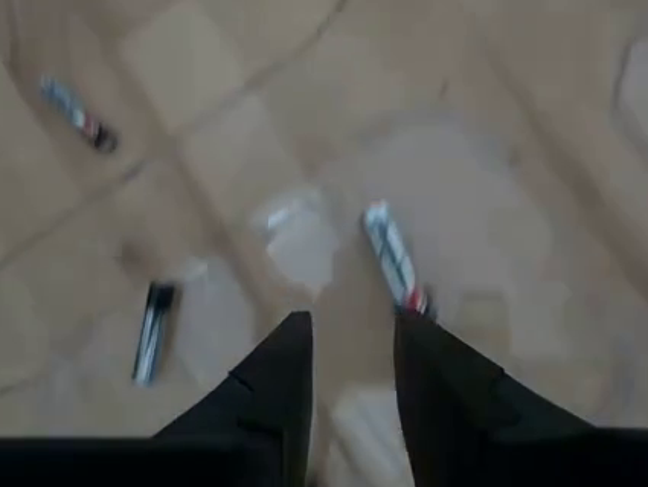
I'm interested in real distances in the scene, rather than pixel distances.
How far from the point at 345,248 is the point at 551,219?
8.2 centimetres

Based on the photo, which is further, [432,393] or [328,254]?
[328,254]

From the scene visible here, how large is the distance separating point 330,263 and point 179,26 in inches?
4.97

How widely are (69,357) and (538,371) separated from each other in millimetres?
200

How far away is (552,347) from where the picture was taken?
198 millimetres

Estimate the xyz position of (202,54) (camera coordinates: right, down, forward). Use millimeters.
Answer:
(-55, -84, 218)

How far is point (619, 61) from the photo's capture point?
0.658 feet

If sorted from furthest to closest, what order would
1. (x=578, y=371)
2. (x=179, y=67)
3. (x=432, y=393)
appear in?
(x=179, y=67)
(x=578, y=371)
(x=432, y=393)

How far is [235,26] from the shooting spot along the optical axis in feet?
0.71

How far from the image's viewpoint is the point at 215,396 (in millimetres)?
67

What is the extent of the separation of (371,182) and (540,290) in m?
0.08

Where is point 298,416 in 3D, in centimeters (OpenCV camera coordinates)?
(-0.4, 2.6, 7.4)

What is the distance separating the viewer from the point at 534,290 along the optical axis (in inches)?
7.86

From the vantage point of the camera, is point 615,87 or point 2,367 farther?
point 2,367

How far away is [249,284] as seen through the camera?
211 millimetres

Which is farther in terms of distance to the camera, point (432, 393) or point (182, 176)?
point (182, 176)

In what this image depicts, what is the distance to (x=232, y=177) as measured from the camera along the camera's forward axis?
214 mm

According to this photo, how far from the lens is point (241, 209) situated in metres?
0.21

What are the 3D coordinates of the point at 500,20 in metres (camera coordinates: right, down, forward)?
(0.072, -0.091, 0.206)

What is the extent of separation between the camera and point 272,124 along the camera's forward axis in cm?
21.3

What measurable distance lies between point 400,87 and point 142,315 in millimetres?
148

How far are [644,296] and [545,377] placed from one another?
49 millimetres

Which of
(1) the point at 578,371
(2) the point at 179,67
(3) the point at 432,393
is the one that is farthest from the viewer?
(2) the point at 179,67
